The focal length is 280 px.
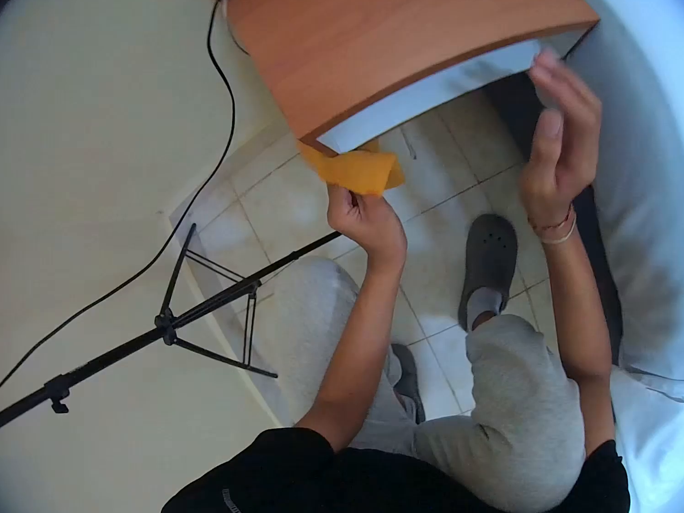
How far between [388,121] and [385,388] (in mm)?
450

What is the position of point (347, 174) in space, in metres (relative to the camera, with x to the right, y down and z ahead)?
(0.005, -0.080, 0.265)

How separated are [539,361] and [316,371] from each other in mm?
325

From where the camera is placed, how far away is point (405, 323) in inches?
27.77

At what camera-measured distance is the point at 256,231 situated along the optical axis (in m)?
0.783

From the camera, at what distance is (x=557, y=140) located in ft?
0.472

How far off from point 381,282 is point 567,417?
0.271m

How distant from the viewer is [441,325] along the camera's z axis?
68.1cm

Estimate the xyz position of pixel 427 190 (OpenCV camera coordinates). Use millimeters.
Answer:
(207, -161, 648)

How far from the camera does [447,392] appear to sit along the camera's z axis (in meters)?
0.682

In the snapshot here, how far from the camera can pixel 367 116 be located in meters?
0.249

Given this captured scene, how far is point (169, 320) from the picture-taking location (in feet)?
1.452

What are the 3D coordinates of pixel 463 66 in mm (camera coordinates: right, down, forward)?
(120, -191, 214)

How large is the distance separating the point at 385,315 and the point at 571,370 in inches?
10.78

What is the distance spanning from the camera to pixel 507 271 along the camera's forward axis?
564mm

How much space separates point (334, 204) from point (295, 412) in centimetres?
35.2

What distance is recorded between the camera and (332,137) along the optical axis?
10.19 inches
